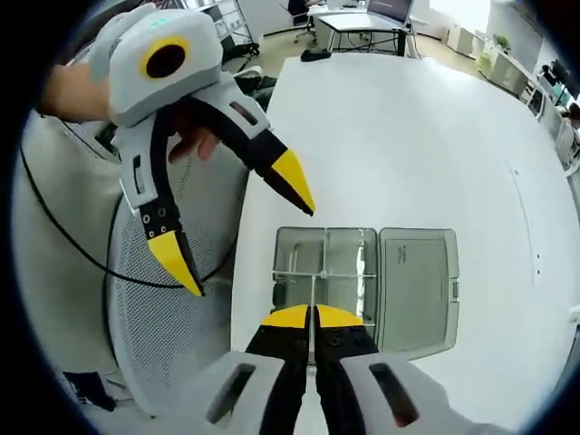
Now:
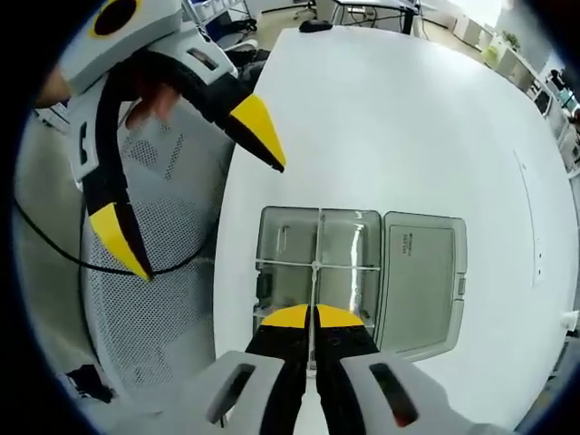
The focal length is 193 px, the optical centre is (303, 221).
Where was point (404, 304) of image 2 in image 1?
[402, 307]
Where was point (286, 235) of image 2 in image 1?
[298, 251]
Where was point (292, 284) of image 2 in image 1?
[303, 292]
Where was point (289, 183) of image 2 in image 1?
hidden
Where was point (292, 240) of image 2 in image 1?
[302, 255]
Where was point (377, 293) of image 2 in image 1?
[376, 297]
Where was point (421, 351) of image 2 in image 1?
[421, 350]
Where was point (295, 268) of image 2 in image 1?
[306, 278]
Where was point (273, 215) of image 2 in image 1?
[286, 234]
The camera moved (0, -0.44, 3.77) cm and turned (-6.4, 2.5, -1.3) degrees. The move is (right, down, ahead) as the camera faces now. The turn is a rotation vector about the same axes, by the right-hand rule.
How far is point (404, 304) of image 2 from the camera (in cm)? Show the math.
In image 1: (402, 307)
Lens distortion: too large to triangulate
Depth by eye ≈ 16.8 cm
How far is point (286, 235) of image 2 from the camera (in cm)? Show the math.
In image 1: (298, 251)
Lens distortion: small
Without the rotation = (298, 251) rotated by (6.4, -2.5, 1.3) degrees = (289, 229)
Shift in y = 229 - 235 = -6 px, too small to triangulate
Depth by eye ≈ 22.6 cm
